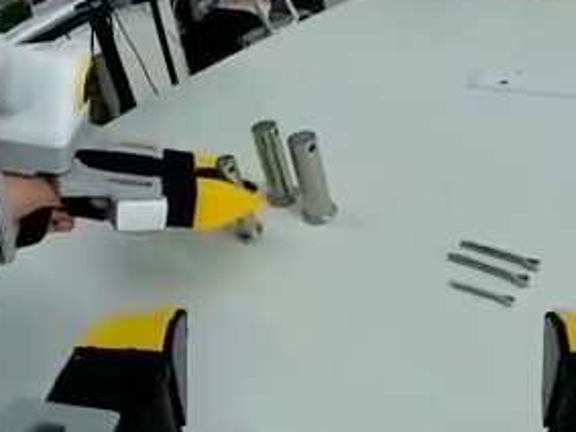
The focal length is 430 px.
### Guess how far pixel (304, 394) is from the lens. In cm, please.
20.4 cm

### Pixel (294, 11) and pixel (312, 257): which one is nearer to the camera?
Pixel (312, 257)

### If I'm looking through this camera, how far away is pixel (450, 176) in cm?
31.4 cm

